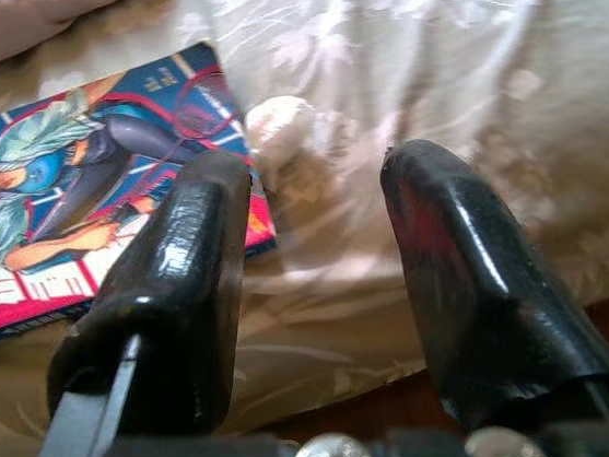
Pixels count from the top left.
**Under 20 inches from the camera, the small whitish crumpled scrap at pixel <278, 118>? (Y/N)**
Y.

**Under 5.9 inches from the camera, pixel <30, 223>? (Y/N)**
N.

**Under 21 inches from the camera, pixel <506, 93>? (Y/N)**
Y.

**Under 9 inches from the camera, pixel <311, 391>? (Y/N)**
N.

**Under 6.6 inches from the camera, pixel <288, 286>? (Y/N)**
N.

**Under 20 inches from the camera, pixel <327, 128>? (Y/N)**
Y.

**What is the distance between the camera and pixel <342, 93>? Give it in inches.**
Approx. 11.0 inches.

